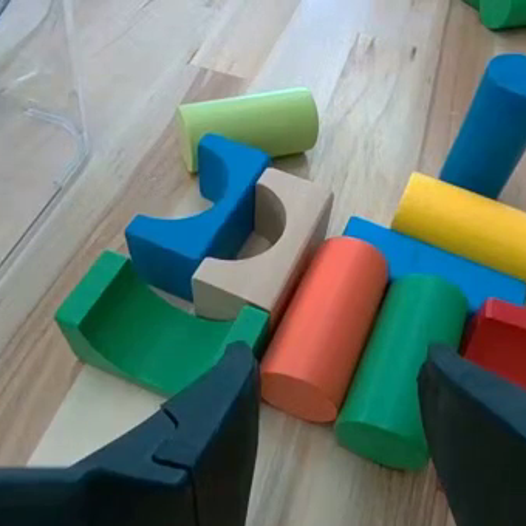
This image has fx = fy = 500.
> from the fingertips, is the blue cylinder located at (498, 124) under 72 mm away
no
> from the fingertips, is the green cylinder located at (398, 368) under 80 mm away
yes
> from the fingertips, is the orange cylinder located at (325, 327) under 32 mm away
no
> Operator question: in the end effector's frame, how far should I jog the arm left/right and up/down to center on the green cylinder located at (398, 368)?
22 mm to the right / 21 mm down
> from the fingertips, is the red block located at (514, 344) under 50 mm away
no
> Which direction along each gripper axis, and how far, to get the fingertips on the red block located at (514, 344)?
64 mm to the right / 21 mm down / 53 mm forward
